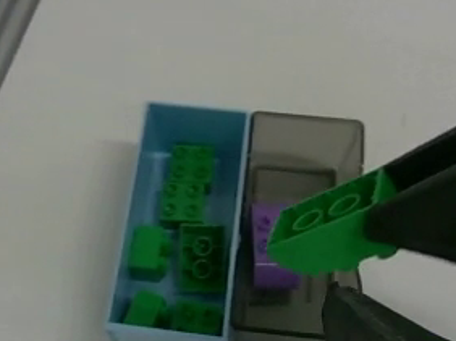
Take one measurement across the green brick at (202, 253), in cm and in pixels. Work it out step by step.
Physical size ~ 4.7 cm
Edges: (202, 225), (202, 291)
Size in pixels = 291 - 225 = 66 px
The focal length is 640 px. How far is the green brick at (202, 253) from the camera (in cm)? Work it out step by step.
Depth = focal length * physical size / size in pixels = 640 * 4.7 / 66 = 45.6 cm
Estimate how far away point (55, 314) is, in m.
0.461
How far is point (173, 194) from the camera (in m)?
0.470
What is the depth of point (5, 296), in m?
0.469
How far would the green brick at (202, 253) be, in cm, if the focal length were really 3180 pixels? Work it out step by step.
Depth = focal length * physical size / size in pixels = 3180 * 4.7 / 66 = 226.5 cm
